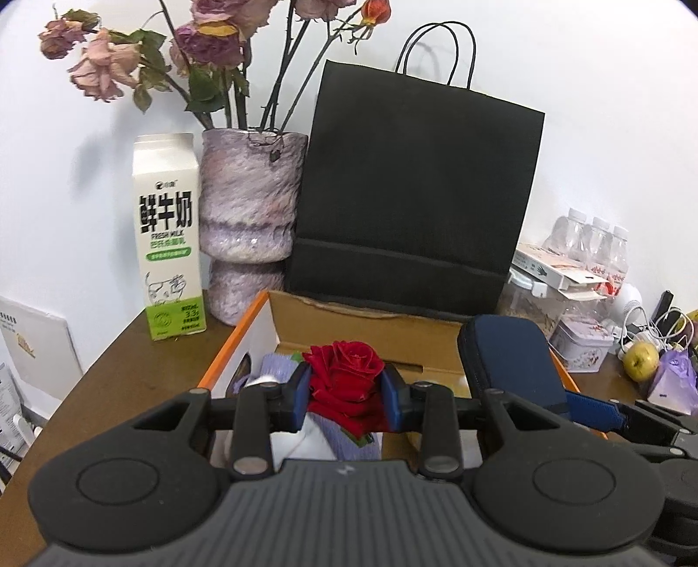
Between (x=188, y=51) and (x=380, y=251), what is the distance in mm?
279

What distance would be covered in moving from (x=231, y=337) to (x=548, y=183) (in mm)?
482

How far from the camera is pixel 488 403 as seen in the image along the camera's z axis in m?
0.088

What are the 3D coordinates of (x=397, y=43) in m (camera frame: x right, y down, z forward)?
(0.068, -0.328, 0.337)

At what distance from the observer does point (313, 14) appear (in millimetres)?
197

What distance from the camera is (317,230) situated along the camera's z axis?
342 mm

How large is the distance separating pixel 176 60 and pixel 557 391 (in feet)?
1.542

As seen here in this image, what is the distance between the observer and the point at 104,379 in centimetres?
25.9

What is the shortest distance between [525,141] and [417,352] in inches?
10.43

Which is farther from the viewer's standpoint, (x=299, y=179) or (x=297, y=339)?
(x=297, y=339)

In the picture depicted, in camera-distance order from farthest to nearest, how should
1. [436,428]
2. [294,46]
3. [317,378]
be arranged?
[294,46]
[317,378]
[436,428]

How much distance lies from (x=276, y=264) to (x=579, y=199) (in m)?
0.480

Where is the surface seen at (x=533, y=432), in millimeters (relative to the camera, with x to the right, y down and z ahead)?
(46, 35, 65)

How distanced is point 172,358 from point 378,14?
37.3 centimetres

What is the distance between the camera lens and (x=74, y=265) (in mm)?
477

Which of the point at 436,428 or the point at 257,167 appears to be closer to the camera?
the point at 436,428

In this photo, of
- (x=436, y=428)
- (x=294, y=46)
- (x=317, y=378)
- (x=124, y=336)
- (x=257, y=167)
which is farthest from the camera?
(x=124, y=336)

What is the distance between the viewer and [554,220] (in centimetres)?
43.7

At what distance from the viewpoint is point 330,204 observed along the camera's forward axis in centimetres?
33.2

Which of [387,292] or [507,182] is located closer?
[507,182]

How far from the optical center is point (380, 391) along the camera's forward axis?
0.132 metres

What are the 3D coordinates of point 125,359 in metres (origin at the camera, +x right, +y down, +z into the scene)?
(-0.244, 0.076, 0.293)

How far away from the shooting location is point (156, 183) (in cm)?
26.8
